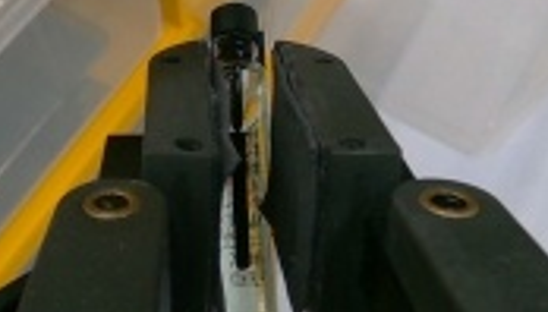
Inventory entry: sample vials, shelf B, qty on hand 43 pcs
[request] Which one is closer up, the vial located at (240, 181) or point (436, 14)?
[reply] the vial located at (240, 181)
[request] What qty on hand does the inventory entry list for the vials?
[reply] 43 pcs
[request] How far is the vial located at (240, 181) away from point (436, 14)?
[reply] ~0.09 m
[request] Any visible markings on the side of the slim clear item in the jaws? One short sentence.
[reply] Yes, there are dark markings along its side.
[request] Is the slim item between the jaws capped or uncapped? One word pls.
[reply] Capped
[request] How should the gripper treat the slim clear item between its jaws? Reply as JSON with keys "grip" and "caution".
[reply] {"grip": "light, even pressure from both sides", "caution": "avoid squeezing hard or dropping it, as it may crack"}
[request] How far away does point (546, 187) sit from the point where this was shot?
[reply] ~0.32 m
